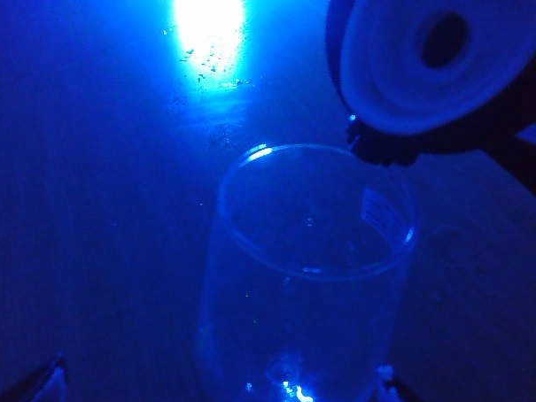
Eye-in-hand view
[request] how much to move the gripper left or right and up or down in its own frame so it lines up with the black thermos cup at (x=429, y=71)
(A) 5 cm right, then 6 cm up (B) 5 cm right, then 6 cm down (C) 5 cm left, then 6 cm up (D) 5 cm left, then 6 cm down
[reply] (A) 5 cm right, then 6 cm up
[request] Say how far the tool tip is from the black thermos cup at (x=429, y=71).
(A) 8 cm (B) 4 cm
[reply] (A) 8 cm
